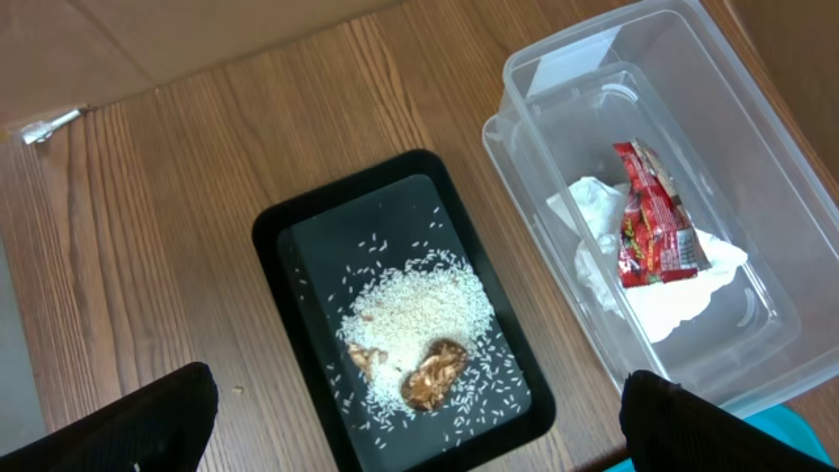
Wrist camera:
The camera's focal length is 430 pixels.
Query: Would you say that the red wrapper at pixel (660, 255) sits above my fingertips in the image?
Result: Yes.
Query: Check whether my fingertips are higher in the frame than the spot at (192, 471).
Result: Yes.
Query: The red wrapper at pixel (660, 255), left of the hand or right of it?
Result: Confirmed: right.
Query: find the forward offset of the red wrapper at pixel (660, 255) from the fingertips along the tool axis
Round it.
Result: 24 cm from the fingertips.
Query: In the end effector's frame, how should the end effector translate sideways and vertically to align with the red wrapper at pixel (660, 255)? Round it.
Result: Move the gripper 20 cm right and 10 cm down.
